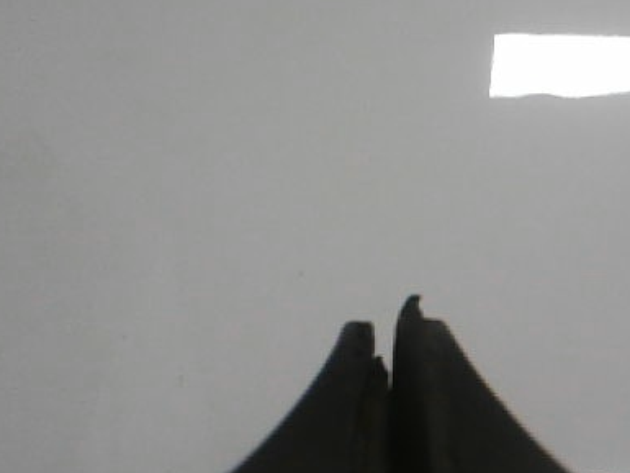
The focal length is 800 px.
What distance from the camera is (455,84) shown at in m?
0.440

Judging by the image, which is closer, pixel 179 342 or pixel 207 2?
pixel 179 342

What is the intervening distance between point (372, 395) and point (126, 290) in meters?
0.332

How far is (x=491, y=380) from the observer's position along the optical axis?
39.6cm

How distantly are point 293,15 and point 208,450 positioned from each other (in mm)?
240

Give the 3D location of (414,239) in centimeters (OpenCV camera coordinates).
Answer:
(5.2, 0.2, 41.9)

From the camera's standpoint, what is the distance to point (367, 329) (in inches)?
4.97

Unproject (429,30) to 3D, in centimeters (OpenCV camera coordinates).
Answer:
(6.5, -11.8, 44.9)

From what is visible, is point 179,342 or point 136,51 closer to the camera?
point 179,342

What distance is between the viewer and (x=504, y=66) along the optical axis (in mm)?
440

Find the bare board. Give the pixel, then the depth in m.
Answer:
[203, 84], 0.453 m

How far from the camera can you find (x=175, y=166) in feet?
1.448

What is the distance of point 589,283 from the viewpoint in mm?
406

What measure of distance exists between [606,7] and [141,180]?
0.911 feet

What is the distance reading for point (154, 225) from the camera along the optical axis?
0.433 meters

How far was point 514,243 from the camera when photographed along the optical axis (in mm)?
414

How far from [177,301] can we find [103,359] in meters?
0.044

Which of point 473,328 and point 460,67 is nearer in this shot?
point 473,328
